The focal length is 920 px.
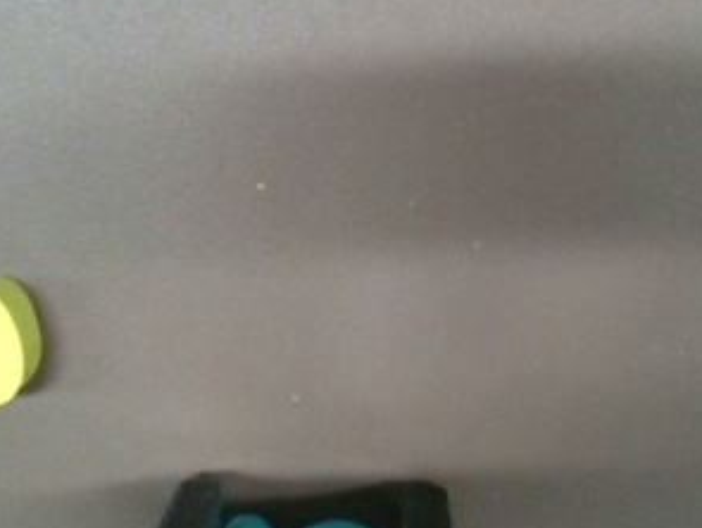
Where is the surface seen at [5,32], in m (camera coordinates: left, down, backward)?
(0.054, -0.036, -0.142)

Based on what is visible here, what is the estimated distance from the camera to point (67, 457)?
0.162m

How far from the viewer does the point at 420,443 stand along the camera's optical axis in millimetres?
157

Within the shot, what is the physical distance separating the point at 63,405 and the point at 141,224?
0.035 meters

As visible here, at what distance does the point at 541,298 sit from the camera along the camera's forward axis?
5.84 inches

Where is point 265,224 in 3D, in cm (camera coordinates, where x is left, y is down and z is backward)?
(1.4, -0.6, -14.8)

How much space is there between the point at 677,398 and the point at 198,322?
0.080 meters

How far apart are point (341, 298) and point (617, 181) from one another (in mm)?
48

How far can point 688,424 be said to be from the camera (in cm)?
15.3

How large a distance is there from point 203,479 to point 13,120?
0.068m

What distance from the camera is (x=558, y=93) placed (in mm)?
139

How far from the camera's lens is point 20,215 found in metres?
0.151

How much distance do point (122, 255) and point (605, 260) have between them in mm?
78

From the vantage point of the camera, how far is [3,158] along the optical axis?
0.486ft

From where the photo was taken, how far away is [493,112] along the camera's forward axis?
0.461 feet

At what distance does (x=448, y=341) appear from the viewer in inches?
5.96

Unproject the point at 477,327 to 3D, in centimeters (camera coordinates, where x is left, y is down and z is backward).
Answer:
(-2.1, 1.0, -15.0)

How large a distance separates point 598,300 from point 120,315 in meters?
0.078
